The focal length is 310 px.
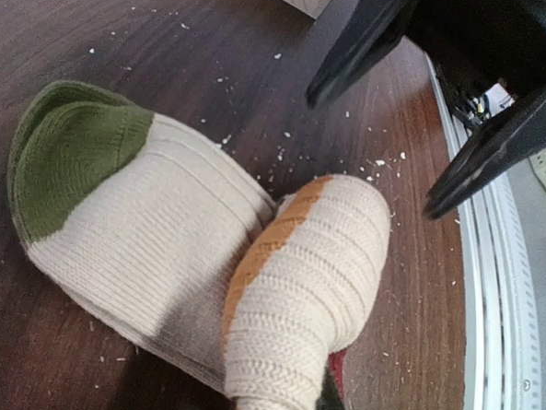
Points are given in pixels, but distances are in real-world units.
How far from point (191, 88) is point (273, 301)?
0.403 feet

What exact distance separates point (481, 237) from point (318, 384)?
22.8 centimetres

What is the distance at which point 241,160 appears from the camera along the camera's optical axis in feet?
0.473

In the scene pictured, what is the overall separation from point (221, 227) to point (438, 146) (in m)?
0.236

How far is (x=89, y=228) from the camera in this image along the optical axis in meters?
0.081

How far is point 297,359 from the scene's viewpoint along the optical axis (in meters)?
0.063

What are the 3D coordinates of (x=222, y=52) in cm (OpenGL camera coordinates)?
(-3.2, 9.5, -17.7)

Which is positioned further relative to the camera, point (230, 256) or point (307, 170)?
point (307, 170)

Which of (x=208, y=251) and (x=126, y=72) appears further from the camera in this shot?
(x=126, y=72)

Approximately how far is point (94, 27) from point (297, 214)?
0.534ft

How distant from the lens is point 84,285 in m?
0.074

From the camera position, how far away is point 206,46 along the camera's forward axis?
17.4 centimetres

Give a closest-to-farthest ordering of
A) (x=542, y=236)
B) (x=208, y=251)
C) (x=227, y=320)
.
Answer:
(x=227, y=320) → (x=208, y=251) → (x=542, y=236)

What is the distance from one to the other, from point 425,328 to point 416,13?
0.537 feet

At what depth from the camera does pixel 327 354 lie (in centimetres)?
7.3

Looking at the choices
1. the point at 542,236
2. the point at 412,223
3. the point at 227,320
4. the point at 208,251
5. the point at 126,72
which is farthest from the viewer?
the point at 542,236

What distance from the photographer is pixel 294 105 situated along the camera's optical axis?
182 mm

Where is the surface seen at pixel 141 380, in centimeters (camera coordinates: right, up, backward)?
(-4.4, -5.7, -8.4)

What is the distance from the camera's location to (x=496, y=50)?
0.316 ft

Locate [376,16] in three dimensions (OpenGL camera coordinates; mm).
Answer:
(34, 64, -87)

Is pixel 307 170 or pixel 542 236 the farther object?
pixel 542 236

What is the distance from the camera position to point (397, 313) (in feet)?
0.470

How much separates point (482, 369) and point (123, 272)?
214 millimetres
